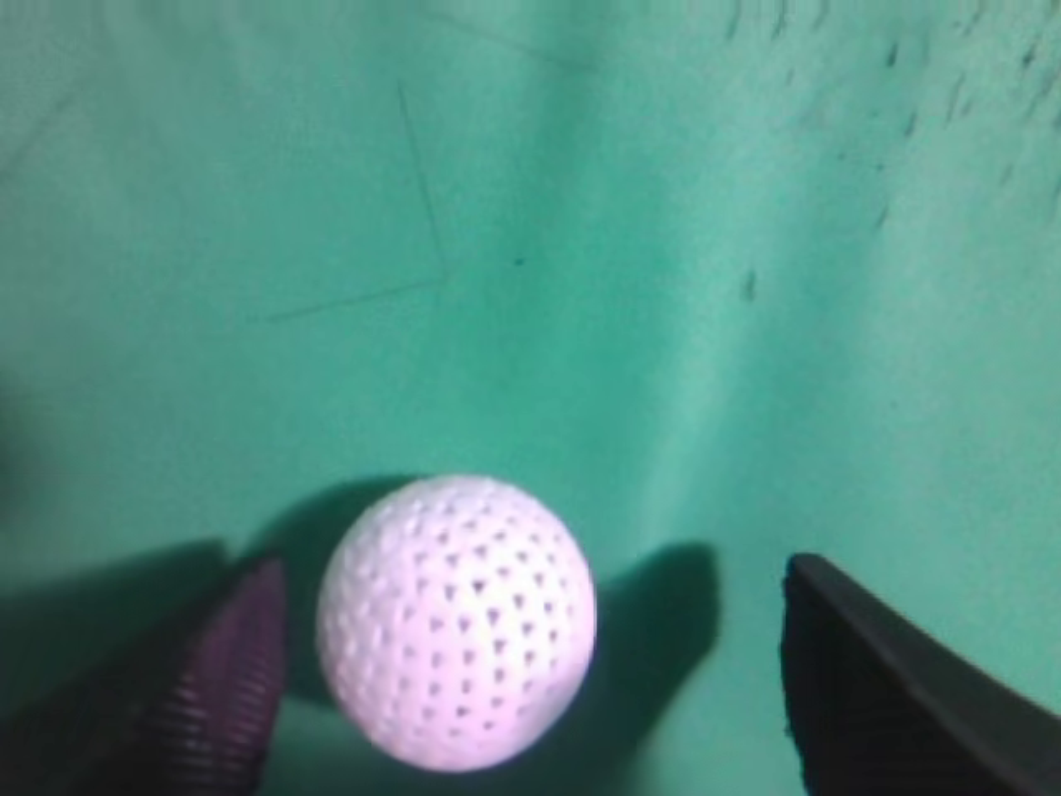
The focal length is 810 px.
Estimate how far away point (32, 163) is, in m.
0.13
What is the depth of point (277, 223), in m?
0.13
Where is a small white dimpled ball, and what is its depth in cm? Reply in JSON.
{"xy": [458, 616], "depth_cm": 11.1}
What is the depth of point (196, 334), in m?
0.14
